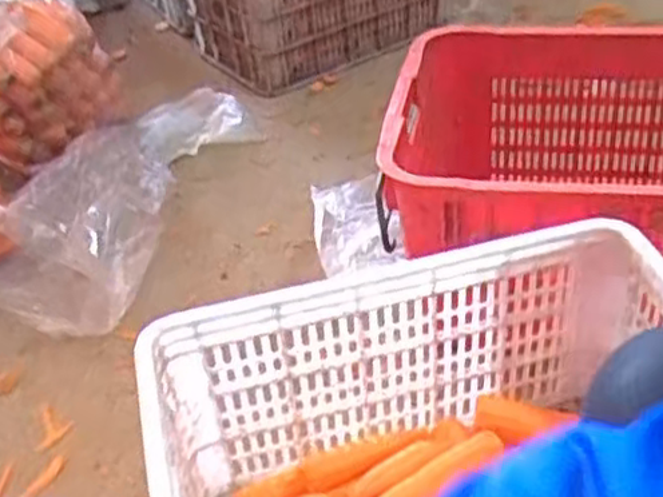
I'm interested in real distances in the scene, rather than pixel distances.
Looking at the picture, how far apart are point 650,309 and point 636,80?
597 mm

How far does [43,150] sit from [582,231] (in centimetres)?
113.6

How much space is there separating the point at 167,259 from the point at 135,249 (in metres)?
0.059

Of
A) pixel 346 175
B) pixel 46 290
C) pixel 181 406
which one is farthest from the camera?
pixel 346 175

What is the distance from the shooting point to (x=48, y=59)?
1648mm

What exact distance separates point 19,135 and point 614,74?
3.531ft

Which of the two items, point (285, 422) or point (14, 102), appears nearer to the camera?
point (285, 422)

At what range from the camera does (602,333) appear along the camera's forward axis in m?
1.027

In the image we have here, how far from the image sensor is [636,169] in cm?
146.6

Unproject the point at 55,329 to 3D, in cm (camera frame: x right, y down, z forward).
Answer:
(-40.7, 11.9, 132.6)

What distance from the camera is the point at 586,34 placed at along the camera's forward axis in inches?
53.49

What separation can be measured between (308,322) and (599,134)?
0.745 metres

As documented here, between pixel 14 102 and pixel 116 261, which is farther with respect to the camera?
pixel 14 102

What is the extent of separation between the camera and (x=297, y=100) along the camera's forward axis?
1.995 meters

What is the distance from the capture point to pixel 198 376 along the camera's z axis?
93.5 cm

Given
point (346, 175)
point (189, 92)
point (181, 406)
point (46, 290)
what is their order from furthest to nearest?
point (189, 92) > point (346, 175) > point (46, 290) > point (181, 406)

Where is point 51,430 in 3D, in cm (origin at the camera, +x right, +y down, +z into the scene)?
(-37.0, 24.2, 119.0)

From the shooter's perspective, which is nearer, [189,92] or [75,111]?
[75,111]

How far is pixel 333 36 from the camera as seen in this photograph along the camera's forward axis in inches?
83.86

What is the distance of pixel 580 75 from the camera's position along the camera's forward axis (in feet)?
4.643

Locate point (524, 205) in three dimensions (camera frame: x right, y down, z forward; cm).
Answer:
(22.2, -5.0, 101.6)

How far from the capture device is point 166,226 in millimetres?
1578

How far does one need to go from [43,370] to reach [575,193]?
79.4 centimetres
